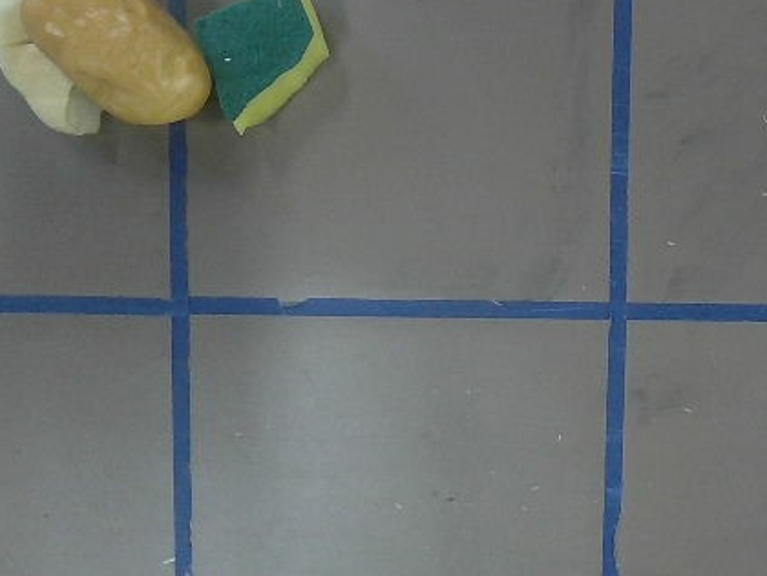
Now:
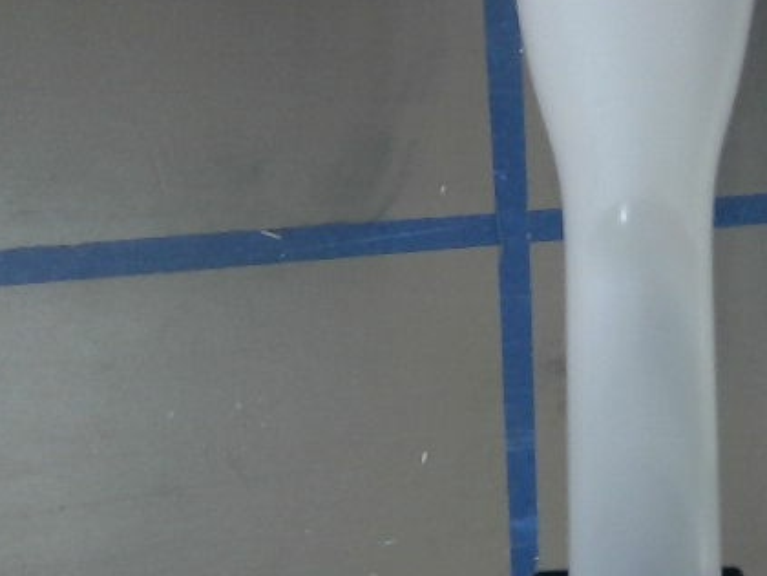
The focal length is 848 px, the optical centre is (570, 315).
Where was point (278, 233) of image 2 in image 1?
[500, 302]
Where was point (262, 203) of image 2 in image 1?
[495, 287]
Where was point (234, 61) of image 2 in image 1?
[492, 220]
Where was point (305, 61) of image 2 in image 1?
[524, 221]
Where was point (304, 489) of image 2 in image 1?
[495, 445]
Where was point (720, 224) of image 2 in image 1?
[736, 319]
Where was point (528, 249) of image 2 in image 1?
[626, 323]
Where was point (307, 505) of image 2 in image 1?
[495, 456]
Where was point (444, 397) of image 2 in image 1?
[575, 402]
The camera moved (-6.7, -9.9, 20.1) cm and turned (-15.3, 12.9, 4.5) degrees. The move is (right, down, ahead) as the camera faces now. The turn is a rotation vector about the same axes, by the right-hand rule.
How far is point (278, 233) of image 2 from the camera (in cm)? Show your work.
In image 1: (500, 302)
Lens distortion: small
Without the rotation = (500, 302) rotated by (15.3, -12.9, -4.5) degrees = (282, 76)
Parallax in y = 76 - 233 = -157 px
Pixels from centre = 76 - 315 = -239 px
Depth = (focal length * move down - pixels from centre * move ahead) / parallax = (848 * (-9.9) - (-239) * 20.1) / (-157) = (-8395.2 - (-4803.9)) / (-157) = -3591.3 / (-157) = 22.9 cm
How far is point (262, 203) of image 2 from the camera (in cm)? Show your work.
In image 1: (495, 287)
Lens distortion: small
Without the rotation = (495, 287) rotated by (15.3, -12.9, -4.5) degrees = (274, 59)
Parallax in y = 59 - 203 = -144 px
Pixels from centre = 59 - 315 = -256 px
Depth = (focal length * move down - pixels from centre * move ahead) / parallax = (848 * (-9.9) - (-256) * 20.1) / (-144) = (-8395.2 - (-5145.6)) / (-144) = -3249.6 / (-144) = 22.6 cm
